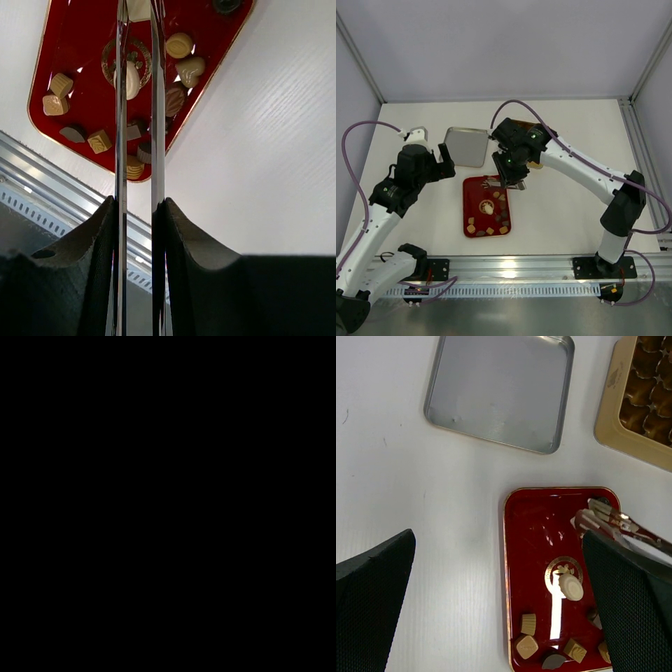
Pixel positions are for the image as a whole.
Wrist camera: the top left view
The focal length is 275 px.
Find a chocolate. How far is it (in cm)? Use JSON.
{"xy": [179, 45], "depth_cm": 24.4}
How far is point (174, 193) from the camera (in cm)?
34.8
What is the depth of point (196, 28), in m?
0.245
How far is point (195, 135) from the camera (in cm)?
30.1
